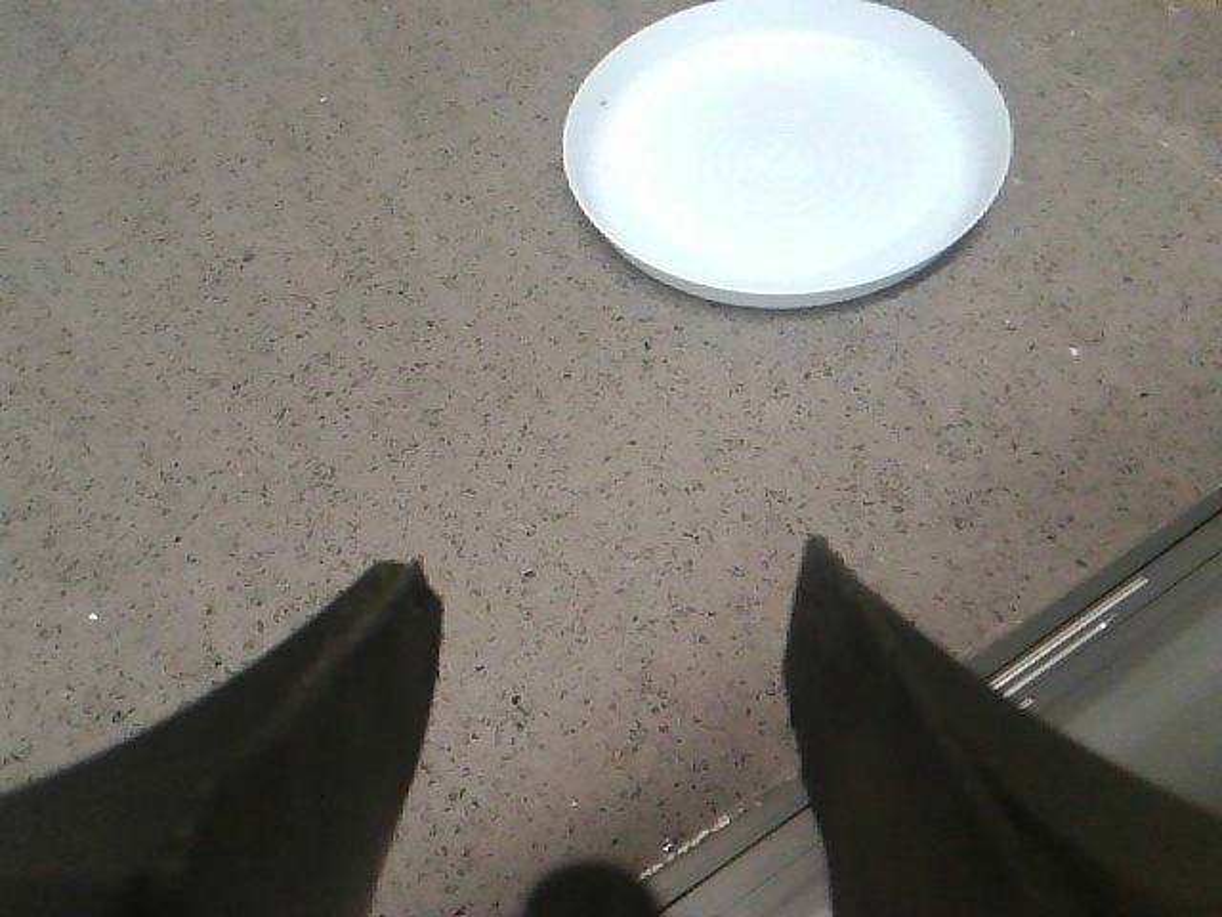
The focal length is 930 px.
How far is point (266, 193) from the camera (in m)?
0.430
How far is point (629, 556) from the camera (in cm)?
31.4
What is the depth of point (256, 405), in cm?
36.4
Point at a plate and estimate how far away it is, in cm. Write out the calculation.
Pixel: (787, 149)
Endpoints: (564, 154), (1011, 154)
Apparent size = 1011 − 564 = 447 px
Physical size ≈ 18.1 cm
Depth = focal length × physical size ÷ apparent size = 930 × 18.1 ÷ 447 = 37.7 cm
